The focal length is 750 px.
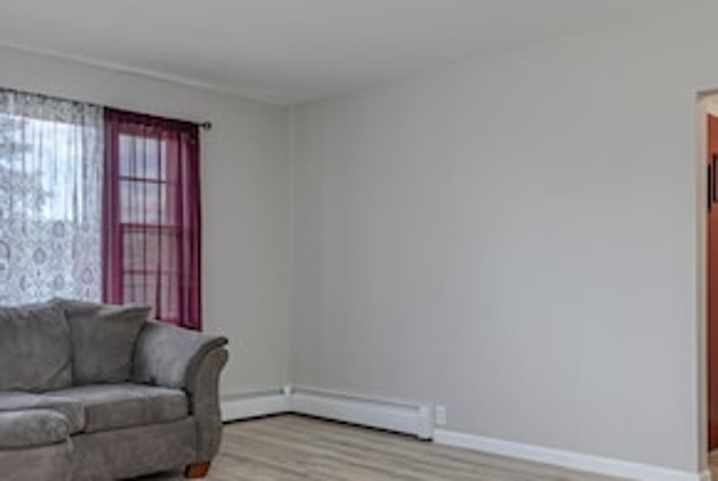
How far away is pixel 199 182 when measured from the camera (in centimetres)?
567

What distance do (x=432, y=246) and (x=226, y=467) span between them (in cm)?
204

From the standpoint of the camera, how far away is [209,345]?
14.3 ft

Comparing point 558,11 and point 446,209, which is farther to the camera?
point 446,209

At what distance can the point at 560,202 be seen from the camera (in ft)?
15.0

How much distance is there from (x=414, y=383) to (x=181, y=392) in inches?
71.9

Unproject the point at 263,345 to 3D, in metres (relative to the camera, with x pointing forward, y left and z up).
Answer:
(6.16, 0.78, -0.87)

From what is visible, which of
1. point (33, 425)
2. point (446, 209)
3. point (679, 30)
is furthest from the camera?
point (446, 209)

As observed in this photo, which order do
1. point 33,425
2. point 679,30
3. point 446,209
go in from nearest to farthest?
point 33,425, point 679,30, point 446,209

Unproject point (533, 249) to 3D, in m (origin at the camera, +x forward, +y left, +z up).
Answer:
(4.68, -1.10, -0.06)

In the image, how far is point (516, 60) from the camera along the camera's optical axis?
4841 millimetres

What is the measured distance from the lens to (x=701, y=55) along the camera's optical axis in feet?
13.1

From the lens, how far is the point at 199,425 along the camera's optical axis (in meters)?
4.23

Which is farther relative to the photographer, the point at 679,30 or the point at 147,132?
the point at 147,132

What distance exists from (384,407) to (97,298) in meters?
2.15

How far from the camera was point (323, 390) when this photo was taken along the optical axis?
603cm

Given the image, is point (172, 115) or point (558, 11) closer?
point (558, 11)

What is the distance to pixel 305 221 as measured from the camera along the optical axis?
20.7ft

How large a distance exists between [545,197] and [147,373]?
266 cm

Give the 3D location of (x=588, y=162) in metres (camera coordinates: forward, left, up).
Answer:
(4.45, -1.37, 0.46)

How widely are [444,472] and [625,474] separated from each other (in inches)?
39.9

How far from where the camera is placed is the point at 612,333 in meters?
4.28

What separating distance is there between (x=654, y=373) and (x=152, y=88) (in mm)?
3896
